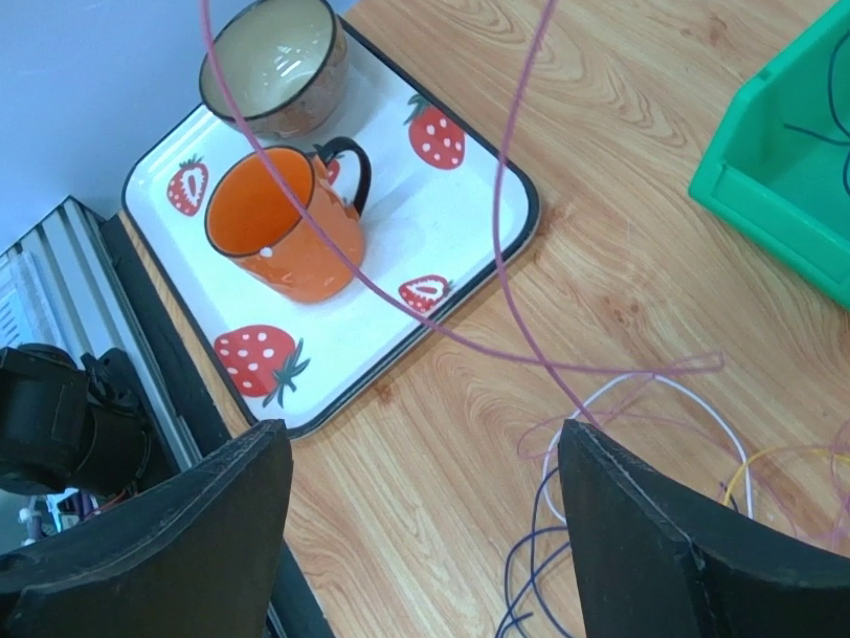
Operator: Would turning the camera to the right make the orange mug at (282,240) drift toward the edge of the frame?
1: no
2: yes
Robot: 2
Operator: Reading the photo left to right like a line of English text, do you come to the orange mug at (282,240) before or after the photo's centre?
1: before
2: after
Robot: 1
